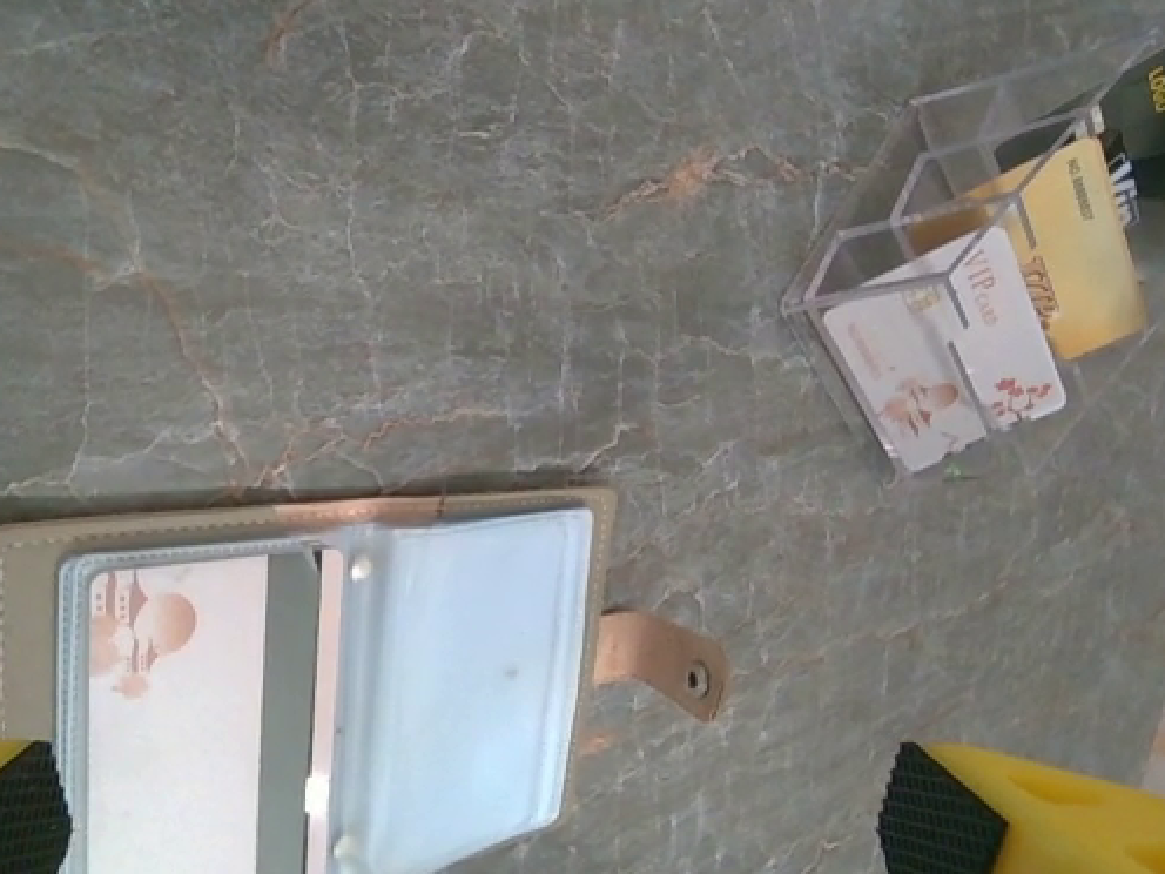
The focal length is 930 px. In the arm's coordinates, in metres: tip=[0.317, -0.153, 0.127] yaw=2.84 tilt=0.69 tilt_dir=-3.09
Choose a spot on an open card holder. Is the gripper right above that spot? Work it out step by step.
Open card holder: at (308, 701)
Where the gripper would land: (125, 518)
Gap right in the picture ≈ 0.034 m
Gap up in the picture ≈ -0.048 m
Picture right, in the arm's axes = (cos(yaw), sin(yaw)) = (cos(2.84), sin(2.84)) = (-0.955, 0.297)
Picture up, in the arm's axes = (-sin(yaw), cos(yaw)) = (-0.297, -0.955)
Move = gap right × picture right + gap up × picture up = 0.034 × (-0.955, 0.297) + (-0.048) × (-0.297, -0.955) = (-0.018, 0.056) m
Target = tip + move = (0.317, -0.153) + (-0.018, 0.056) = (0.299, -0.097) m
Distance to move = √((-0.018)² + 0.056²) = 0.059 m
Lined up (within 0.02 m)? 0.059 ≥ 0.02, so no
